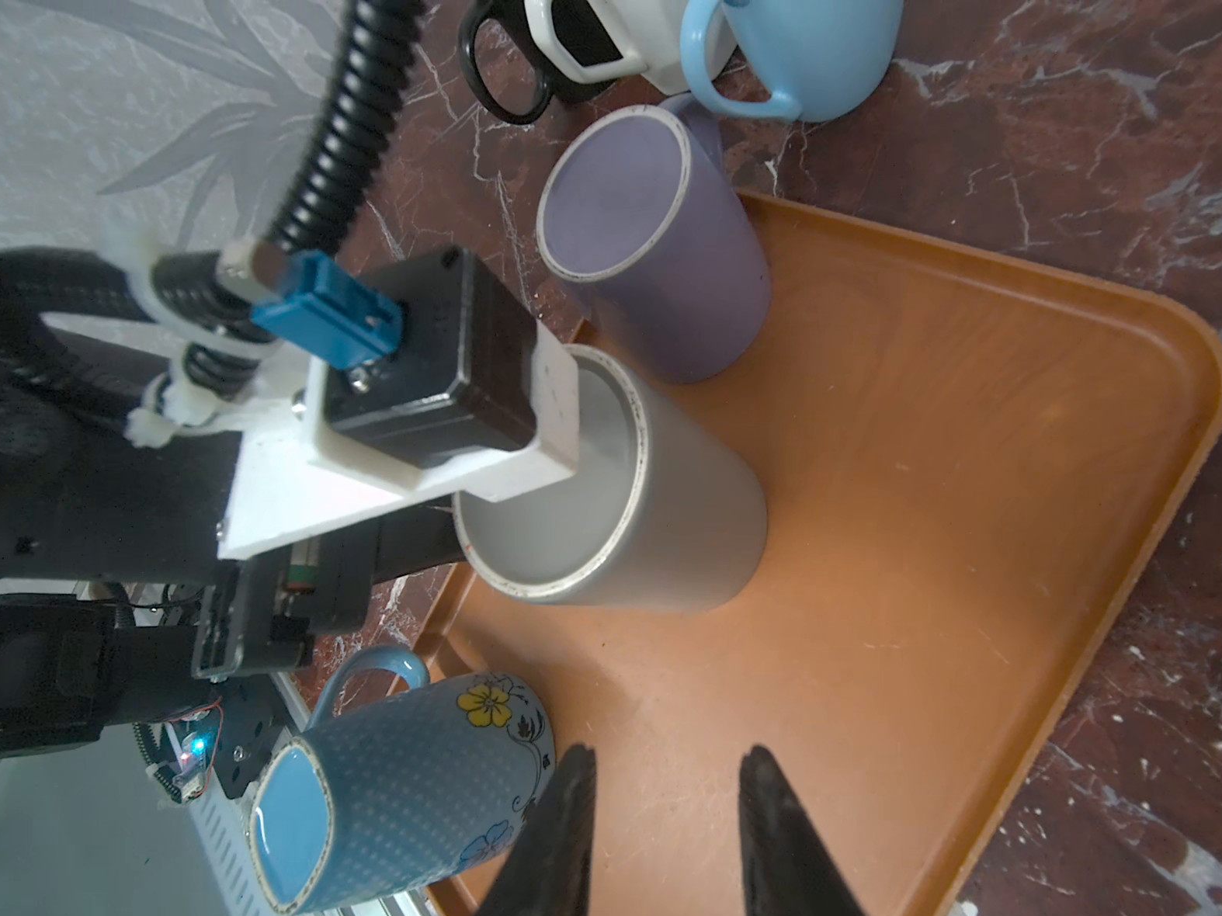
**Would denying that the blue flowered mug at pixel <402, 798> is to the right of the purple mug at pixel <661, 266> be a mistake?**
no

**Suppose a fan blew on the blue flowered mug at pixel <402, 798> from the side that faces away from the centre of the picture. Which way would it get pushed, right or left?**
right

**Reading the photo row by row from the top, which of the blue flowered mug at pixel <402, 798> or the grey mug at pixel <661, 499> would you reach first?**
the grey mug

